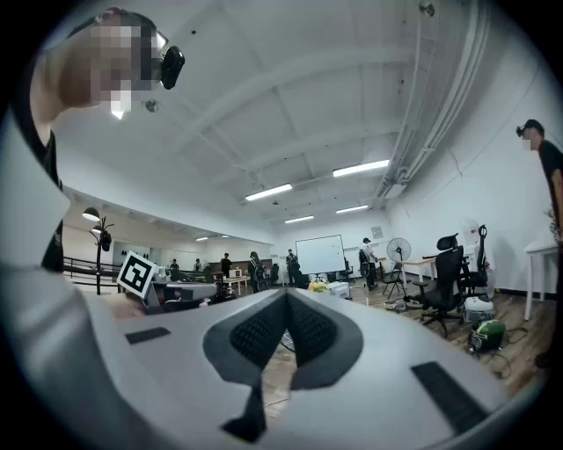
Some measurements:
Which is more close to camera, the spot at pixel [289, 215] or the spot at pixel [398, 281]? The spot at pixel [398, 281]
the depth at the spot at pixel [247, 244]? Roughly 19.0 ft
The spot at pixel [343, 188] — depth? Roughly 14.7 ft
